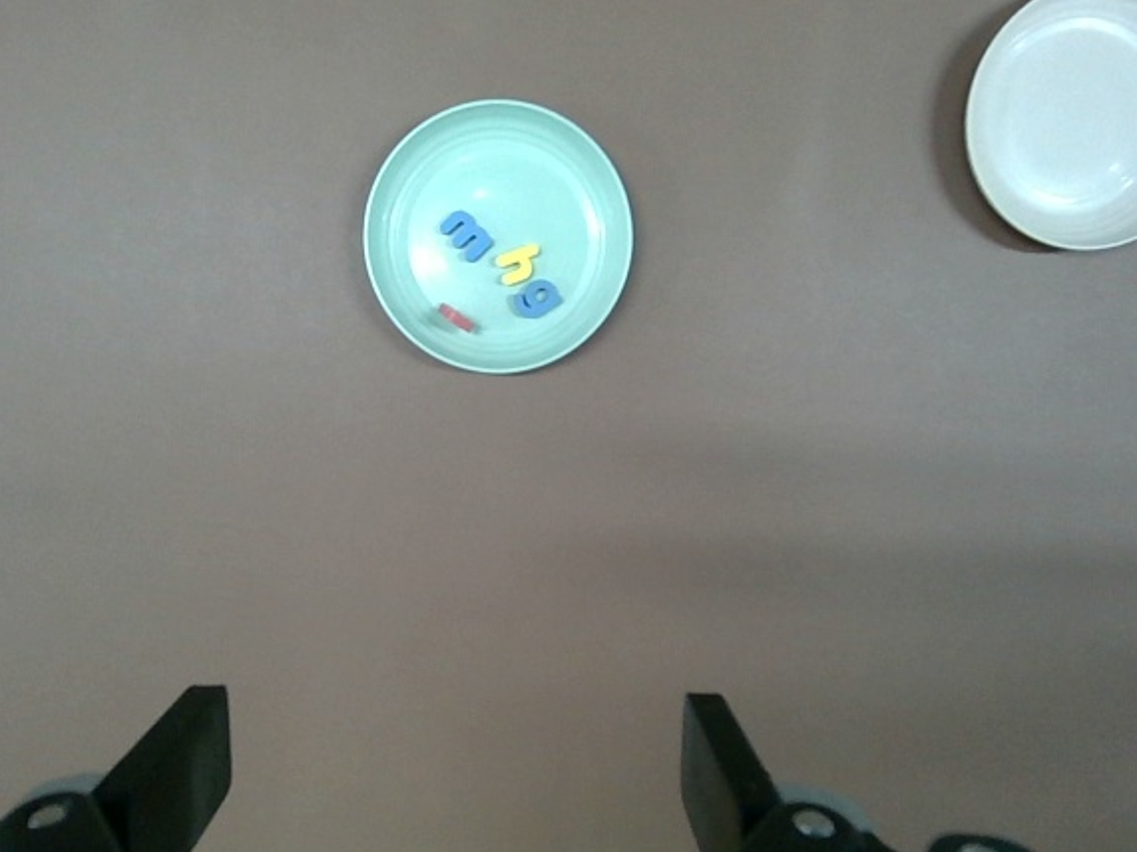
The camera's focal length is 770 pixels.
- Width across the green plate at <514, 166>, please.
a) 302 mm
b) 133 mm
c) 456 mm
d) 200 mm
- d) 200 mm
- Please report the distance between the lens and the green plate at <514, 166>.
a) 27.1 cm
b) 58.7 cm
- b) 58.7 cm
